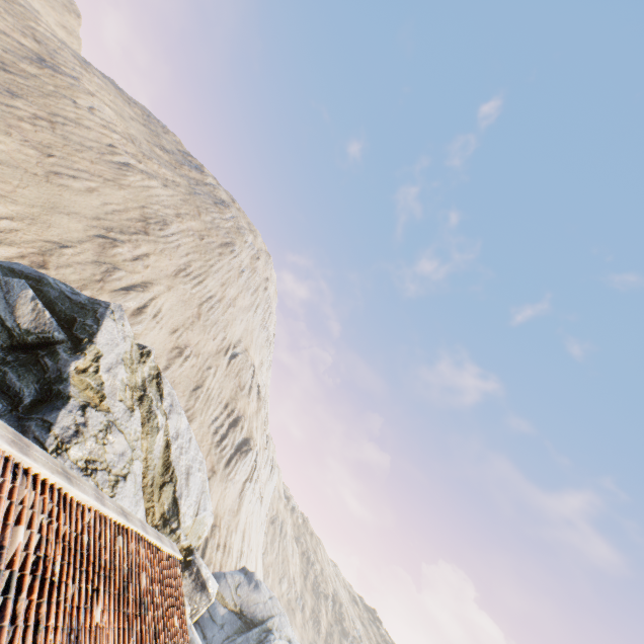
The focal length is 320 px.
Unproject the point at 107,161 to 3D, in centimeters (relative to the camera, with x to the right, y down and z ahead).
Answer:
(-2680, -1985, 3978)

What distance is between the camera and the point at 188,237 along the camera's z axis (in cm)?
4957

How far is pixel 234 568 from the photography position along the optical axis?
3470 centimetres

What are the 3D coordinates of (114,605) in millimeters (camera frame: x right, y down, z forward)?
(-3265, 4407, 5036)

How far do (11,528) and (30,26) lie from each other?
220 feet

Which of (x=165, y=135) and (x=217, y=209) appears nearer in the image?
(x=217, y=209)

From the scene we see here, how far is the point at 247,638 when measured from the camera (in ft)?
50.8

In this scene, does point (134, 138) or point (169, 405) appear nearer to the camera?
point (169, 405)

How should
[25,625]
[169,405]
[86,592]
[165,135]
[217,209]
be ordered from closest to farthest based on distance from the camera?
[25,625], [86,592], [169,405], [217,209], [165,135]

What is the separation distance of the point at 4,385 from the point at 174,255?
3666cm

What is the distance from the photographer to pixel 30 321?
1236cm

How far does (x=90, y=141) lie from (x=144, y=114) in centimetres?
3850

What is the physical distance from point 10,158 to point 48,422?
2987 cm

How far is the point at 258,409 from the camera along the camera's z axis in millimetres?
55868

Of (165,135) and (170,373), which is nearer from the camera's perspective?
(170,373)

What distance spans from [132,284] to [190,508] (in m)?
26.7

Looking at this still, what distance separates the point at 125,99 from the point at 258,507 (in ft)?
259

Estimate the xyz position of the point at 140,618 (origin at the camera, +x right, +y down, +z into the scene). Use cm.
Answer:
(-329, 529, 578)

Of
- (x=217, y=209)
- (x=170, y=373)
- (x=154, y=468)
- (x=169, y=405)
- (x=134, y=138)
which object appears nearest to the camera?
(x=154, y=468)

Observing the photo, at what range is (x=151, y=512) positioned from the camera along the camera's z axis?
13.9 m

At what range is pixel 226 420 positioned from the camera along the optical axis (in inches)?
1691

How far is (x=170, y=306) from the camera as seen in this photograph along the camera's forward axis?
4022cm

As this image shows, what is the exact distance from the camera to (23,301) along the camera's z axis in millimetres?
12328
